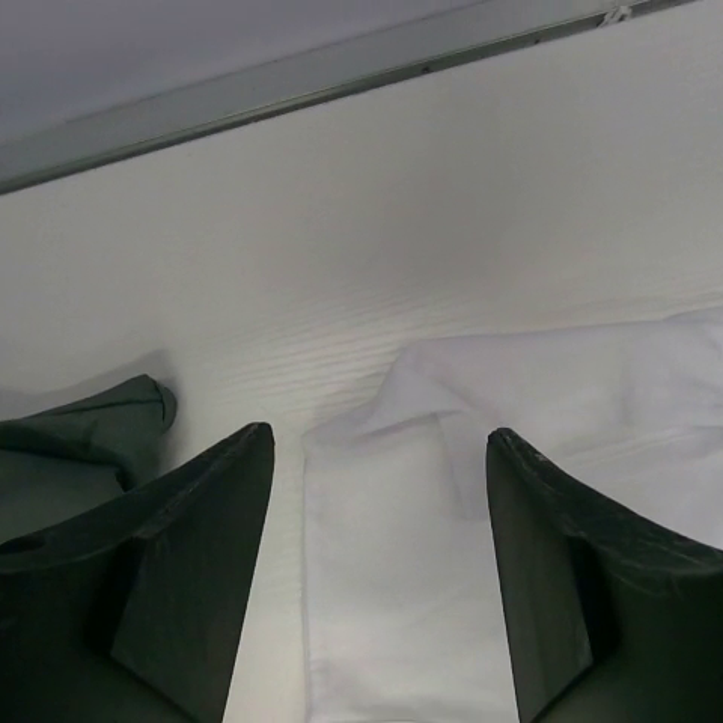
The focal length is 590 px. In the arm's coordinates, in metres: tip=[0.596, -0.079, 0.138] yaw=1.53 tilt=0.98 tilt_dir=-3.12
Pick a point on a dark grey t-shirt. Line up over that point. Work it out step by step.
Dark grey t-shirt: pixel (44, 469)
Spot straight below the gripper: (408, 433)
Offset right in the picture ≈ -0.149 m
Offset up in the picture ≈ -0.016 m
Picture right, in the arm's axes = (cos(yaw), sin(yaw)) = (cos(1.53), sin(1.53)) = (0.041, 0.999)
Picture up, in the arm's axes = (-sin(yaw), cos(yaw)) = (-0.999, 0.041)
Move = offset right × picture right + offset up × picture up = -0.149 × (0.041, 0.999) + (-0.016) × (-0.999, 0.041) = (0.010, -0.150) m
Target = tip + move = (0.596, -0.079) + (0.010, -0.150) = (0.606, -0.229) m
Distance to move = √(0.010² + (-0.150)²) = 0.150 m
Lined up before moving (within 0.02 m)? 0.150 ≥ 0.02, so no
